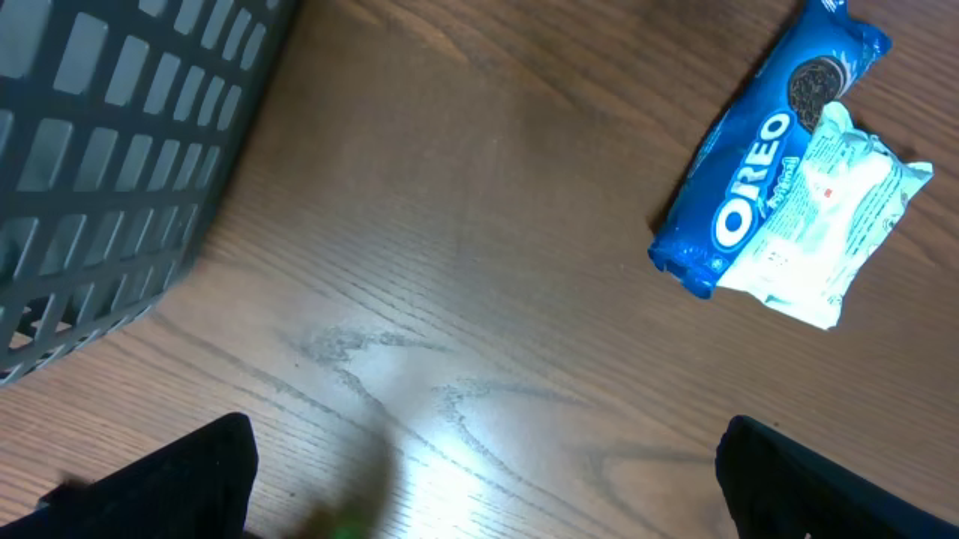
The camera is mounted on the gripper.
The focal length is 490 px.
remaining TCP advance to the packet seen at 830,47 in inches? Tell me briefly.

Around 9.5 inches to go.

Is the packet seen at 830,47 further left than the gripper is? Return a boolean.

False

wrist view, fingers at the packet seen at 830,47, up or down? Tell me briefly.

Up.

